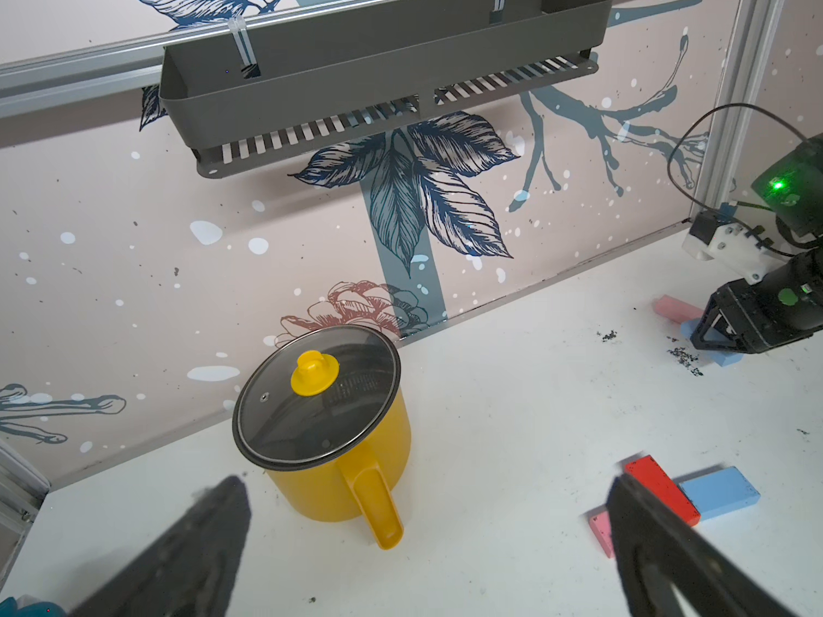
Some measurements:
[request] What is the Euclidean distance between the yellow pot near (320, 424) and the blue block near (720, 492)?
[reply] Looks like 37.5 cm.
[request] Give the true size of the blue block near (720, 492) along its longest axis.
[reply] It comes to about 5.9 cm.
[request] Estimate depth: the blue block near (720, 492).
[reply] The blue block near (720, 492) sits about 34.1 cm away.
